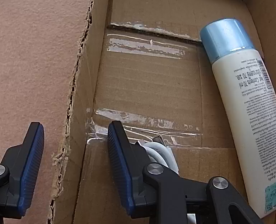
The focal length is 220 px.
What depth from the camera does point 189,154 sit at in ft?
0.423

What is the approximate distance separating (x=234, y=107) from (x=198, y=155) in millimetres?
36

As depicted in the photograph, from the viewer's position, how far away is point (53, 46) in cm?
13.2

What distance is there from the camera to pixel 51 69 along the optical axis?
0.126 metres

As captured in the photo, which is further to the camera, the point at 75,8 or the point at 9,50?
the point at 75,8

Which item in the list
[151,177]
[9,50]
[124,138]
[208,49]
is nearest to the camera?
[151,177]

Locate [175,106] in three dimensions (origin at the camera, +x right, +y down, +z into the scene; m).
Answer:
(0.023, -0.003, 0.136)

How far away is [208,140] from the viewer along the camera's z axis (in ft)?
0.443

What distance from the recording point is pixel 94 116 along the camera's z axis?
0.122 meters

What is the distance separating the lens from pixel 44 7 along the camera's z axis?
0.460 feet

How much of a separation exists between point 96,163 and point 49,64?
0.068 meters

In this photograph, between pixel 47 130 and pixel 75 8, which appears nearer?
pixel 47 130

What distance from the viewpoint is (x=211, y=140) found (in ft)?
0.444

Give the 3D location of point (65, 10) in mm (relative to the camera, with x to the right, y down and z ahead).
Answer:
(-51, -74, 143)

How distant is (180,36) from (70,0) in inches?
3.45

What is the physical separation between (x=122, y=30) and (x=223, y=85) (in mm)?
78

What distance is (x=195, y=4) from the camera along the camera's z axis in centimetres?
16.9

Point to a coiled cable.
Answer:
(163,155)
